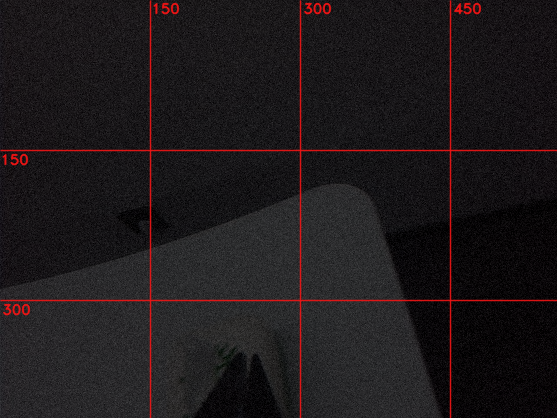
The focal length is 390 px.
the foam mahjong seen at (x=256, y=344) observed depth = 30.9 centimeters
